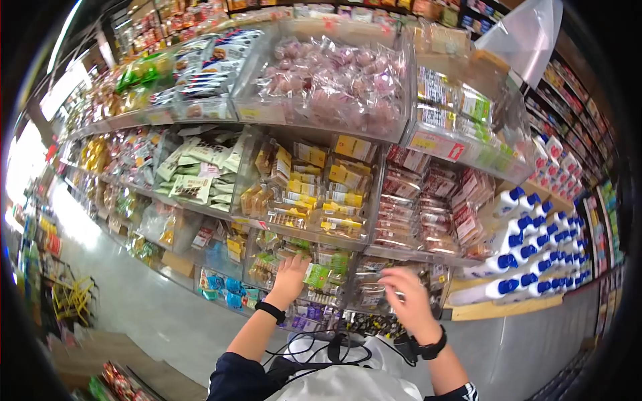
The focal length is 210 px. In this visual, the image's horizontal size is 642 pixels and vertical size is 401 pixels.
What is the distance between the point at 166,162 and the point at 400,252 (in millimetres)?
651

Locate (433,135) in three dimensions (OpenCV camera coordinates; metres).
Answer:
(0.178, -0.111, 0.283)

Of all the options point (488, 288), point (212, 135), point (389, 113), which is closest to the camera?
point (389, 113)

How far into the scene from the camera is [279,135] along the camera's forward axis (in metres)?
0.53

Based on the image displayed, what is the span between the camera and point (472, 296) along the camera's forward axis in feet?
1.30

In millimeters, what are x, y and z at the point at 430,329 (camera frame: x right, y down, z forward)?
(186, 216, 271)

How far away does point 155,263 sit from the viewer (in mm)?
762

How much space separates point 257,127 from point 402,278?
472 mm

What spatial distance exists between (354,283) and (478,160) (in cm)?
46.1

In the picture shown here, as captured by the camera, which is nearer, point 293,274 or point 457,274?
point 293,274

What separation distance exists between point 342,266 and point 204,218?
23.52 inches

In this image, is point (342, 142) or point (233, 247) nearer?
point (342, 142)

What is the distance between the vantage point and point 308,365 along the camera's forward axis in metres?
0.37

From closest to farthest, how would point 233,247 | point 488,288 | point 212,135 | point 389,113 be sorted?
point 389,113 → point 488,288 → point 212,135 → point 233,247

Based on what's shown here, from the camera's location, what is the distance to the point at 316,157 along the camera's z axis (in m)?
0.52

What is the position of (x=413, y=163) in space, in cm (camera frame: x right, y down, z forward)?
(21.8, -9.9, 45.1)

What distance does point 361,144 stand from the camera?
0.46m

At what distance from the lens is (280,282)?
455 mm

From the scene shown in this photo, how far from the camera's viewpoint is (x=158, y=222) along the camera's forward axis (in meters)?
0.64

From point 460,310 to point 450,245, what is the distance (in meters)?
0.32

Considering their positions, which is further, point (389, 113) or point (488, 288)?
point (488, 288)

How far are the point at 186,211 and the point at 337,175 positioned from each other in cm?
57.8

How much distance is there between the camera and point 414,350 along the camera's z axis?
0.29m
